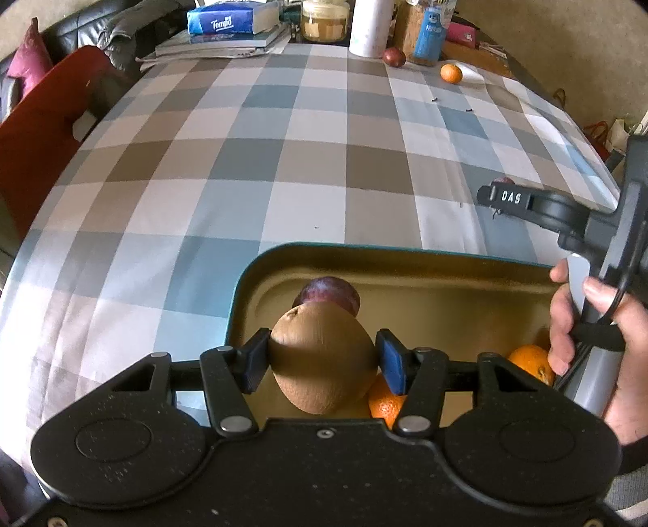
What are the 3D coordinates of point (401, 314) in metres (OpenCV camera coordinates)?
(0.053, 0.035, 0.208)

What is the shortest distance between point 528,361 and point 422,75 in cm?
46.8

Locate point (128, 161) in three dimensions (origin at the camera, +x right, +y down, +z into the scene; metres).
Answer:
(-0.222, -0.116, 0.273)

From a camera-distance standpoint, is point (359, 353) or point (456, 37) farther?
point (456, 37)

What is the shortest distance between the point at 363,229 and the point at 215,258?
12.1 cm

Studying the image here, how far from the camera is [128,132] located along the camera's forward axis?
301 mm

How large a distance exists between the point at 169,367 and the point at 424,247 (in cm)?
21.1

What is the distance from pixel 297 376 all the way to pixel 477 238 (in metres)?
0.208

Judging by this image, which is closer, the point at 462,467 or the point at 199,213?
the point at 462,467

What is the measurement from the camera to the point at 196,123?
1.015 feet

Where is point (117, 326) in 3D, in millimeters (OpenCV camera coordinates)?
(-158, 47, 185)

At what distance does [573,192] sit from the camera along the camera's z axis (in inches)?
12.41

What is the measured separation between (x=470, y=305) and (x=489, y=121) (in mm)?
321

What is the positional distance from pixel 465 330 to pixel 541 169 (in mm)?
292

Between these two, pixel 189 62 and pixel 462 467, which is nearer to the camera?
pixel 462 467

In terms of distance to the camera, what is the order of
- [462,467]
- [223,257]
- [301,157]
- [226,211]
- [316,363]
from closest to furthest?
[462,467], [316,363], [223,257], [226,211], [301,157]

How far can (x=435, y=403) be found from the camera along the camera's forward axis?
0.067m

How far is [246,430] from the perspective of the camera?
0.057 metres

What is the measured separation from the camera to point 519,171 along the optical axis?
0.315 metres

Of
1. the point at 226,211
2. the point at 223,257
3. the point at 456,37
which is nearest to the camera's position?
the point at 223,257

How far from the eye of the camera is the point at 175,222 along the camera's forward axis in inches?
9.28

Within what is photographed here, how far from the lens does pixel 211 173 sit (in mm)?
266

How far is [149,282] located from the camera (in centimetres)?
20.6
